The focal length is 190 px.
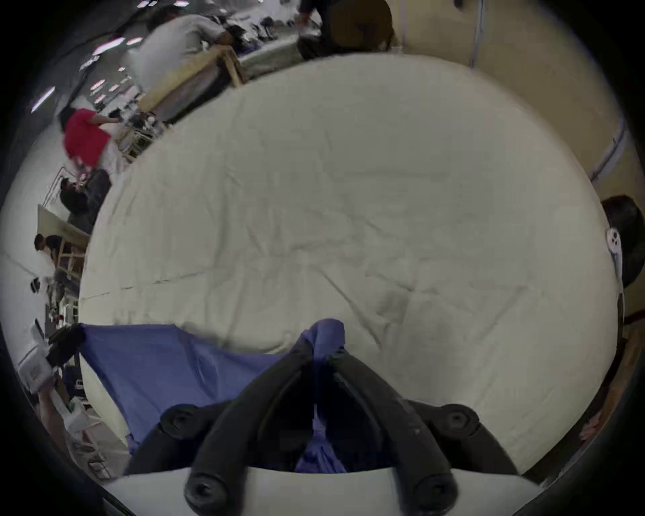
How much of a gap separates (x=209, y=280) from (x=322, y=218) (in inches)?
6.38

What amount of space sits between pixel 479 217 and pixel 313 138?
0.851 feet

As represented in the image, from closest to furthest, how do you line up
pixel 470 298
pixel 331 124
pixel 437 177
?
1. pixel 470 298
2. pixel 437 177
3. pixel 331 124

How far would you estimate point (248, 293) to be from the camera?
0.654 feet

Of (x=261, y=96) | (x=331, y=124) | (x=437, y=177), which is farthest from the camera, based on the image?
(x=261, y=96)

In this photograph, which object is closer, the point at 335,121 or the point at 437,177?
the point at 437,177

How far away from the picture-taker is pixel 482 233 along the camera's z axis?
165mm

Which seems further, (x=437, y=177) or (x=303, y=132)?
(x=303, y=132)

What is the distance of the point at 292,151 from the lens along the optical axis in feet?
0.85

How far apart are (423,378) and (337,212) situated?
193mm

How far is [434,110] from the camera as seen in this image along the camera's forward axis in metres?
0.24

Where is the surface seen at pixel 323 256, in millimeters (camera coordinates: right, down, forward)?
(1, -2, 195)

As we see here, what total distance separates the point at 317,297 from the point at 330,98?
38.5 cm

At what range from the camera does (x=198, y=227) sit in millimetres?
251

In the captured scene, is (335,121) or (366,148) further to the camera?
(335,121)

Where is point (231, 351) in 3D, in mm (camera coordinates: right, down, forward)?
(-103, 104, 182)

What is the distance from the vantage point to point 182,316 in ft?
0.69

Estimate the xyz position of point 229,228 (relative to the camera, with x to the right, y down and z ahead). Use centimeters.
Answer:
(-12.5, -4.0, 23.4)

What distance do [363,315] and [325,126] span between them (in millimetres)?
291

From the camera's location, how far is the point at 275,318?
185mm

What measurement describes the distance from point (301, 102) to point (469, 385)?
20.96 inches

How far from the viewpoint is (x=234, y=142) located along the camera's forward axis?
309 mm

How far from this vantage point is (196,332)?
0.647 ft
